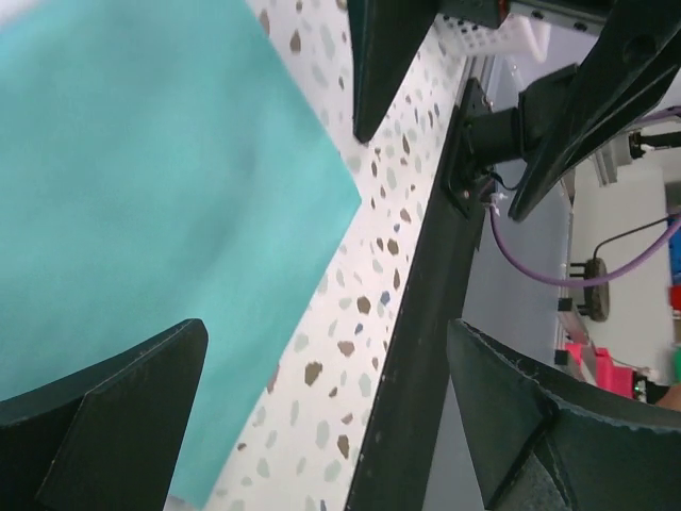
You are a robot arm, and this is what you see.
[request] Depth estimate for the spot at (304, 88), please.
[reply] Approximately 31.2 cm
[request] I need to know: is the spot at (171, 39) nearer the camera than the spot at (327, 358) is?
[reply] Yep
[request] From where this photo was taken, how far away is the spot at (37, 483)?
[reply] Approximately 6.7 cm
